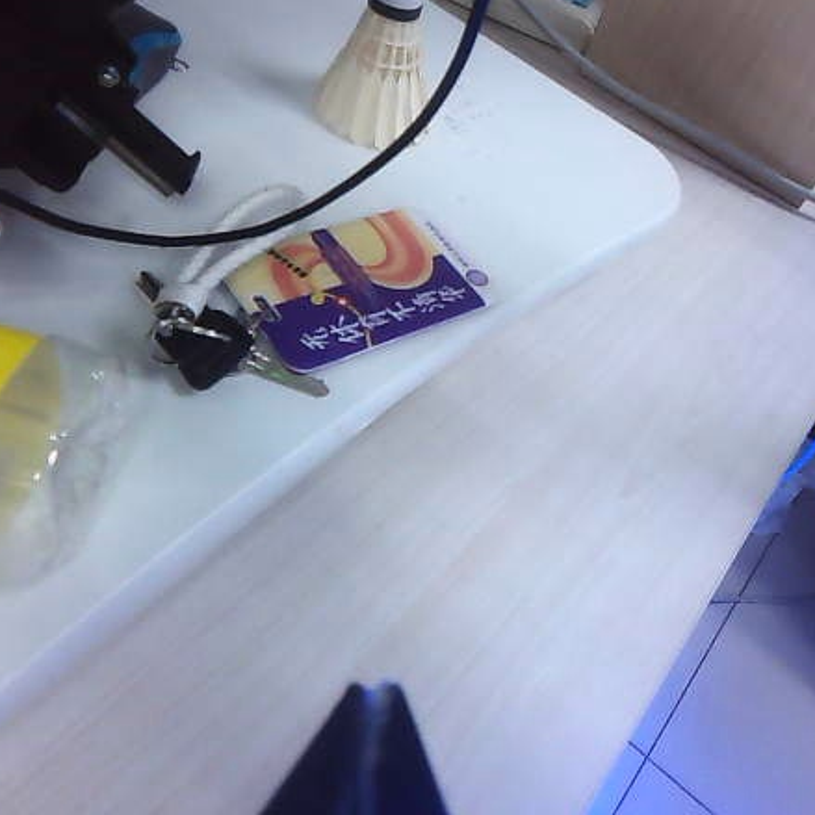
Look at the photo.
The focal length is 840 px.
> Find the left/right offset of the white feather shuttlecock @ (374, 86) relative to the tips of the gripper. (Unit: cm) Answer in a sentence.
With respect to the gripper tips, the lateral displacement of the white feather shuttlecock @ (374, 86) is 3.7 centimeters left.
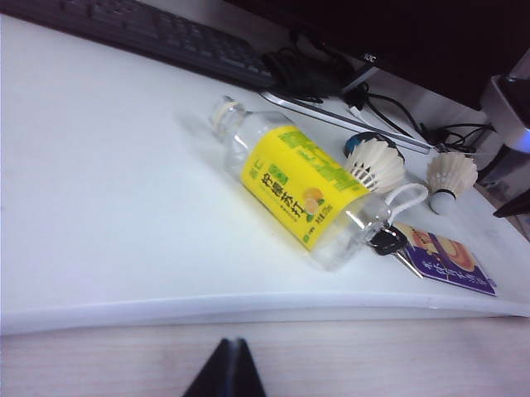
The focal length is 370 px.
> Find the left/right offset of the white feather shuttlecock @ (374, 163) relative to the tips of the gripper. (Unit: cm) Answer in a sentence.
With respect to the gripper tips, the lateral displacement of the white feather shuttlecock @ (374, 163) is 10.4 centimeters right.
